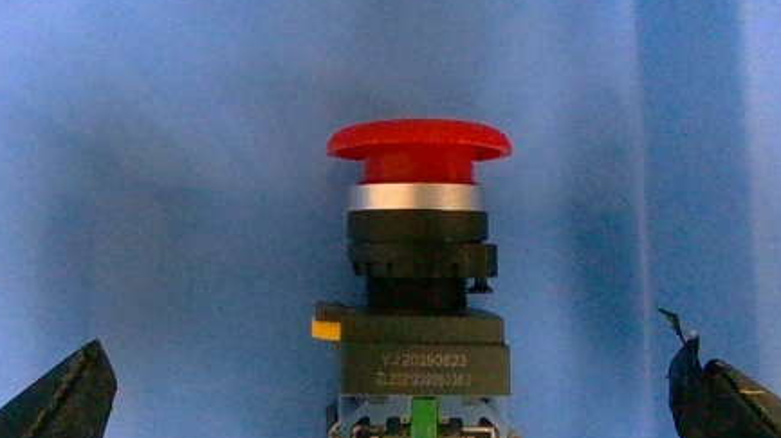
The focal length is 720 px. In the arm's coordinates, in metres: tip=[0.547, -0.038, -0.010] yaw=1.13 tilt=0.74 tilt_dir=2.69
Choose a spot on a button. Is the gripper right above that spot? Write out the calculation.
Button: at (417, 318)
Where the gripper would land: (368, 354)
Error right in the picture: about 0.009 m
Error up in the picture: about 0.007 m
Picture right, in the arm's axes = (cos(yaw), sin(yaw)) = (cos(1.13), sin(1.13)) = (0.427, 0.904)
Picture up, in the arm's axes = (-sin(yaw), cos(yaw)) = (-0.904, 0.427)
Move = error right * picture right + error up * picture up = 0.009 * (0.427, 0.904) + 0.007 * (-0.904, 0.427) = (-0.002, 0.011) m
New position = tip + move = (0.547, -0.038) + (-0.002, 0.011) = (0.545, -0.027) m
Distance to move = sqrt((-0.002)^2 + 0.011^2) = 0.011 m
Lined up (within 0.02 m)? 0.011 < 0.02, so yes
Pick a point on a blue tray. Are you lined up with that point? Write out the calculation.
Blue tray: at (110, 209)
Where the gripper would land: (368, 354)
Error right in the picture: about -0.058 m
Error up in the picture: about 0.032 m
Picture right, in the arm's axes = (cos(yaw), sin(yaw)) = (cos(1.13), sin(1.13)) = (0.427, 0.904)
Picture up, in the arm's axes = (-sin(yaw), cos(yaw)) = (-0.904, 0.427)
Move = error right * picture right + error up * picture up = -0.058 * (0.427, 0.904) + 0.032 * (-0.904, 0.427) = (-0.054, -0.039) m
New position = tip + move = (0.547, -0.038) + (-0.054, -0.039) = (0.493, -0.077) m
Distance to move = sqrt((-0.054)^2 + (-0.039)^2) = 0.067 m
Lined up (within 0.02 m)? 0.067 >= 0.02, so no
